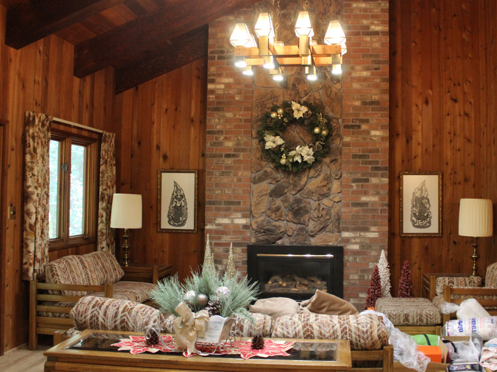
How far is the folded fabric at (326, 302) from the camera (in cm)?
300.6
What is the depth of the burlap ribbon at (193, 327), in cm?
248.4
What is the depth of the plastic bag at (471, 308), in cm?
440.4
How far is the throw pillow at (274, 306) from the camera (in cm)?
300.2
